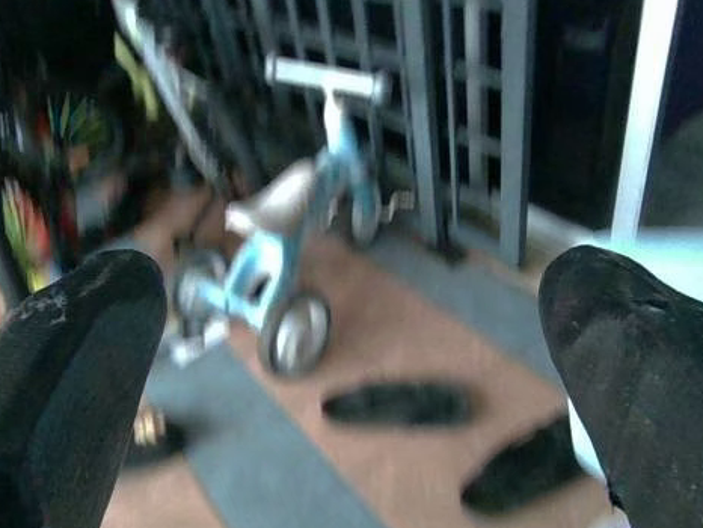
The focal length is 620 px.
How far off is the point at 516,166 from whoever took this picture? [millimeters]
1102
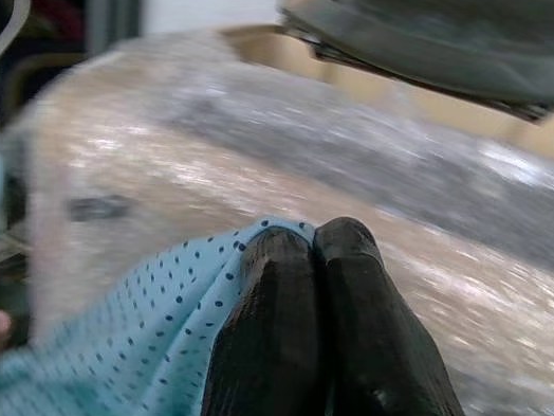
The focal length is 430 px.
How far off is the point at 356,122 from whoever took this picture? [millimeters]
261
